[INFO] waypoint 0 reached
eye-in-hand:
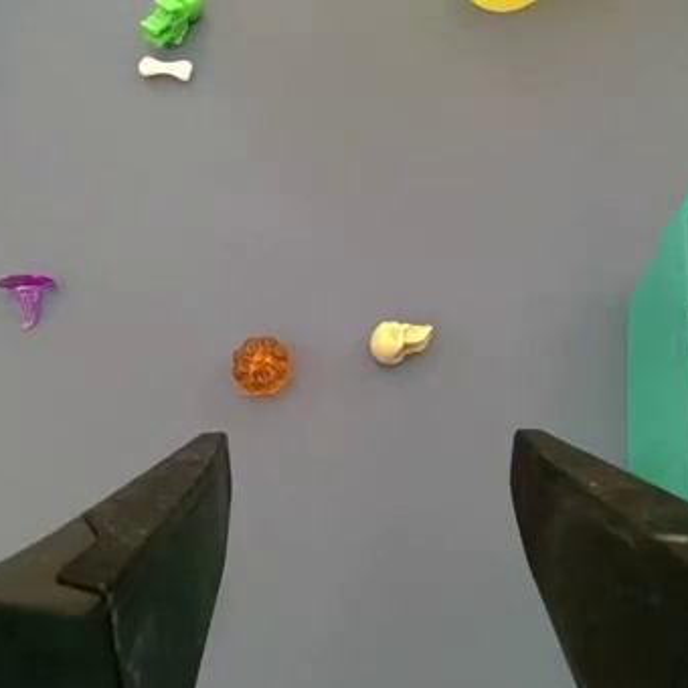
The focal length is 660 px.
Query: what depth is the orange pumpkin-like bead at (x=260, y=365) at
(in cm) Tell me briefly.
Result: Its depth is about 25.8 cm.
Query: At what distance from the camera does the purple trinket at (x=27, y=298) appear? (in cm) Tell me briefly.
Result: Its depth is about 28.3 cm.
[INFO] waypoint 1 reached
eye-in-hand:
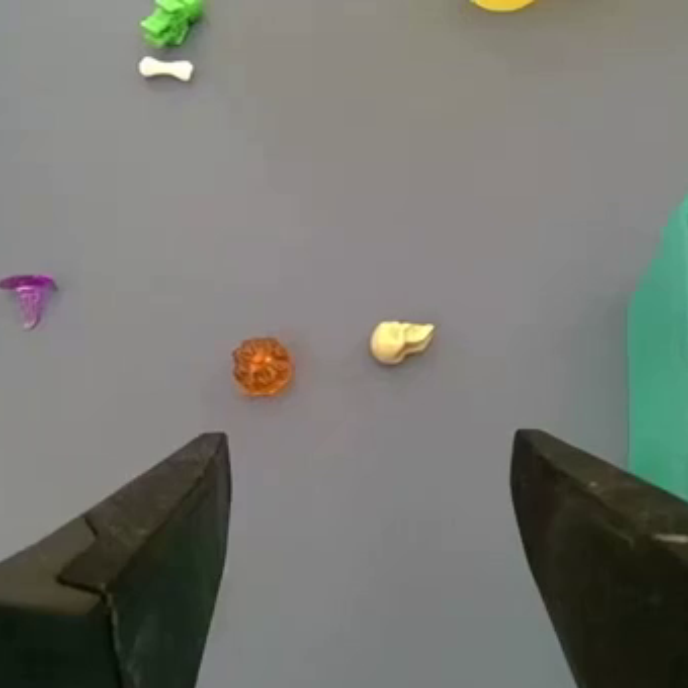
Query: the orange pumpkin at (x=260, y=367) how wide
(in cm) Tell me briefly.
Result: Something like 2.4 cm.
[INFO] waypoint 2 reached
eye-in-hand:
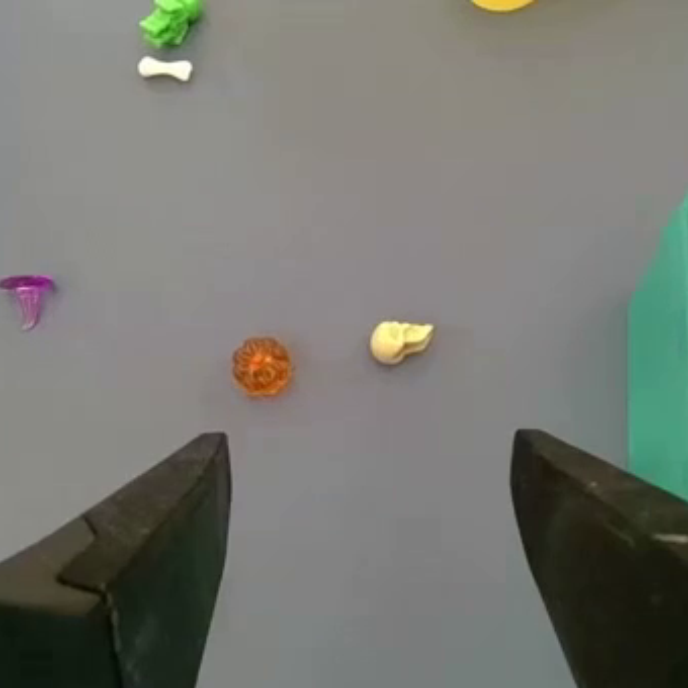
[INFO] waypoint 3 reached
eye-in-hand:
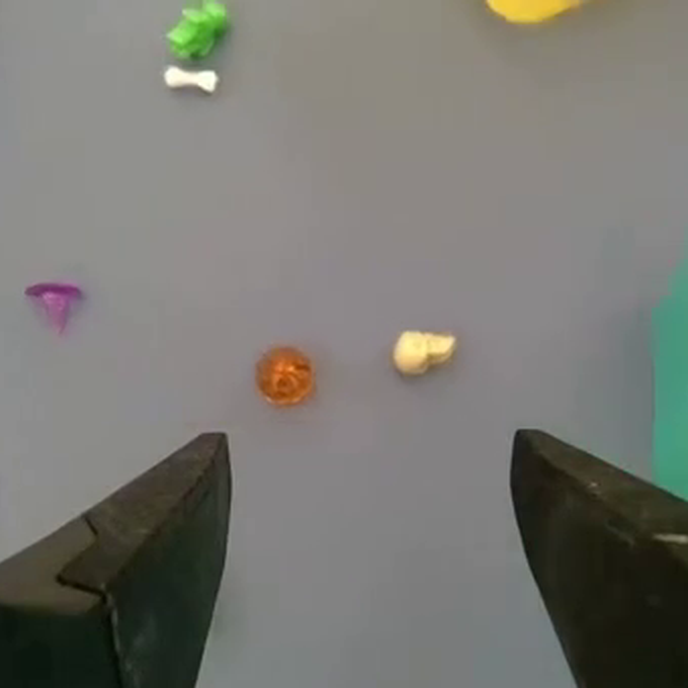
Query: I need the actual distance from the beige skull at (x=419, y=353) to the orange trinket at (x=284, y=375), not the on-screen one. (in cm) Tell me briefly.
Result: Looks like 5.3 cm.
